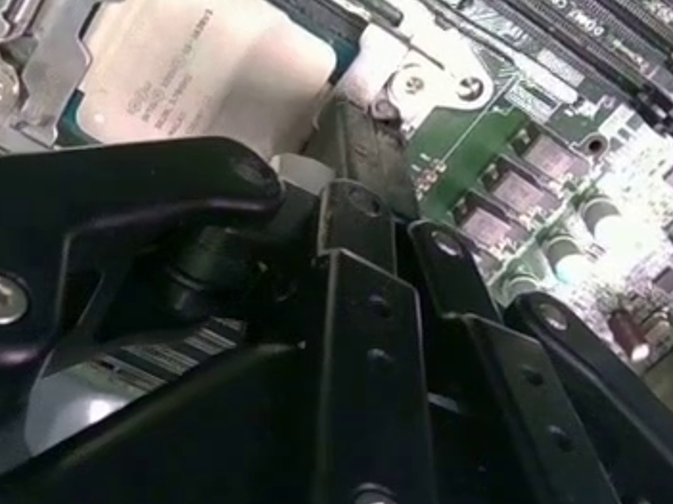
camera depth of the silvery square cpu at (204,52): 6 in.
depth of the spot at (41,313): 3 in.
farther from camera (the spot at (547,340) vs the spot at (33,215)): The spot at (547,340).
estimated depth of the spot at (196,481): 3 in.
